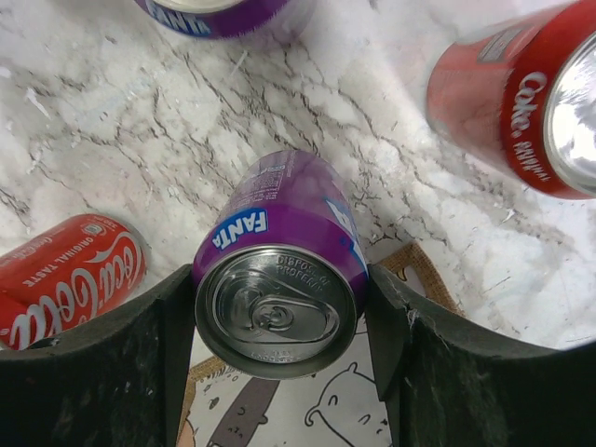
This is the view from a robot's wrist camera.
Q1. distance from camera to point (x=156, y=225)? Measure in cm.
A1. ~25.1 centimeters

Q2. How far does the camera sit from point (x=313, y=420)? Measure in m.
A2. ~0.194 meters

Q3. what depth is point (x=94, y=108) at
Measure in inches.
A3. ~8.8 inches

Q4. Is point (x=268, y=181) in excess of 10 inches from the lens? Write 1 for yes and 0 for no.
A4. 0

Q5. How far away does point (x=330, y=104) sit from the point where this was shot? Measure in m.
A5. ~0.216 meters

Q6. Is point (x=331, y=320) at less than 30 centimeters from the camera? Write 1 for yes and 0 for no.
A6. 1

